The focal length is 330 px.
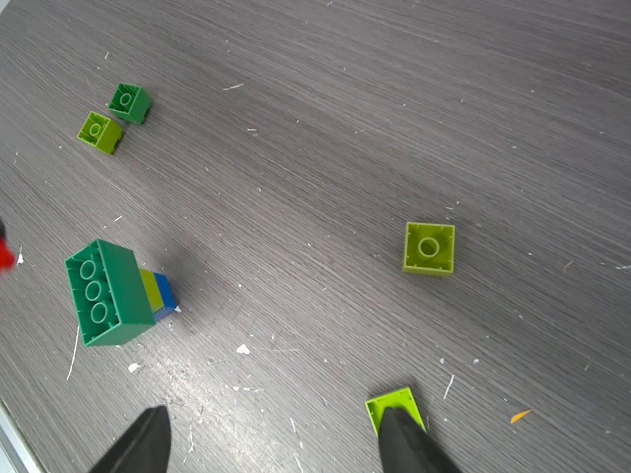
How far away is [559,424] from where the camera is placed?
22.6 centimetres

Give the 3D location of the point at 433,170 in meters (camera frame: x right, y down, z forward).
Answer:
(0.093, -0.050, 0.281)

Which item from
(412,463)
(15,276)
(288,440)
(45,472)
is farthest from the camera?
(15,276)

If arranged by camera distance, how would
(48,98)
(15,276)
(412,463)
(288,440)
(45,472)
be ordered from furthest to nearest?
(48,98) > (15,276) > (45,472) > (288,440) > (412,463)

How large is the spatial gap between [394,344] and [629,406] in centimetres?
13.8

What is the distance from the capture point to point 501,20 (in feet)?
0.990

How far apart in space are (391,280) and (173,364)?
0.643ft

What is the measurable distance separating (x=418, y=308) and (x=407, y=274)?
25mm

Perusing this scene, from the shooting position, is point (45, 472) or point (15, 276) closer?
point (45, 472)

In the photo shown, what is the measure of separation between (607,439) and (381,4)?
36.0cm

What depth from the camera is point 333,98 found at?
1.029ft

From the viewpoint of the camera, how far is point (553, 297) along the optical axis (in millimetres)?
244

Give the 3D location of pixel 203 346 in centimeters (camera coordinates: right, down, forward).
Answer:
(-9.8, 8.8, 27.9)

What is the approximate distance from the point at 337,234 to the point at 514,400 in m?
0.159

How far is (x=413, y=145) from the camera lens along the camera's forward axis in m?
0.289

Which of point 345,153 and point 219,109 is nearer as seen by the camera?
point 345,153

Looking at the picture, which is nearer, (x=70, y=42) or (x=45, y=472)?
(x=45, y=472)

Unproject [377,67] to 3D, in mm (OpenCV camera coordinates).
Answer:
(55, -146, 314)

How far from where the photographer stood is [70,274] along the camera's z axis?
0.223m

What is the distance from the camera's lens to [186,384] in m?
0.274

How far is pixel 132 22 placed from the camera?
396 millimetres

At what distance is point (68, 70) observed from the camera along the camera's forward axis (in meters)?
0.401

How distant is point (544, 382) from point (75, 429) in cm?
37.5
